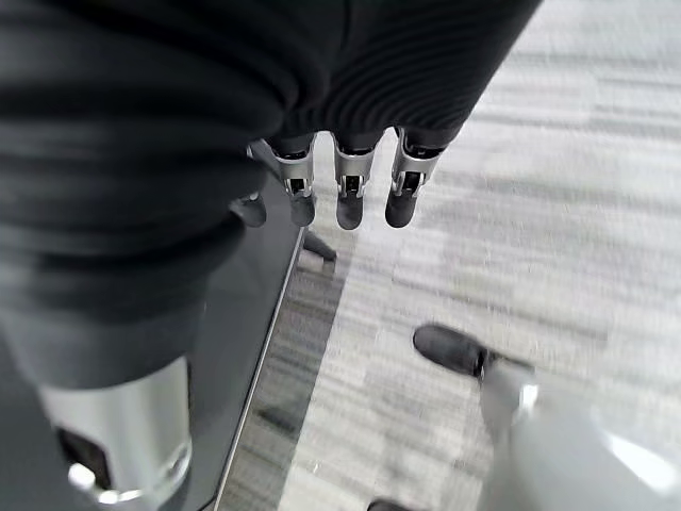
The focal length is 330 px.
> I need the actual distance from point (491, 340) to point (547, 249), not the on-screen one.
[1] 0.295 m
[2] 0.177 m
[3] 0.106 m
2
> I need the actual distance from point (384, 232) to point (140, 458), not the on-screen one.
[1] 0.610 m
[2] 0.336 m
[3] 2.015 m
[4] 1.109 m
1
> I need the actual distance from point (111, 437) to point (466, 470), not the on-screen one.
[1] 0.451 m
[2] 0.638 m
2
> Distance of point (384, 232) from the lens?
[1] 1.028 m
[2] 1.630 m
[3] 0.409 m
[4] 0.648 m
4
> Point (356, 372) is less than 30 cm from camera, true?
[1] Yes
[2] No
2
